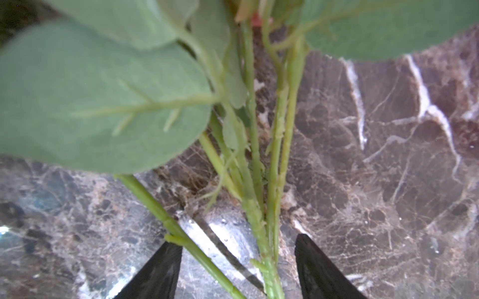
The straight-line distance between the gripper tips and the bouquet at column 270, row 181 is 3.9cm.
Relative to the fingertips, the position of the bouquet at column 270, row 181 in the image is higher.
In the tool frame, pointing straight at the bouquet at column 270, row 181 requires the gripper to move up.
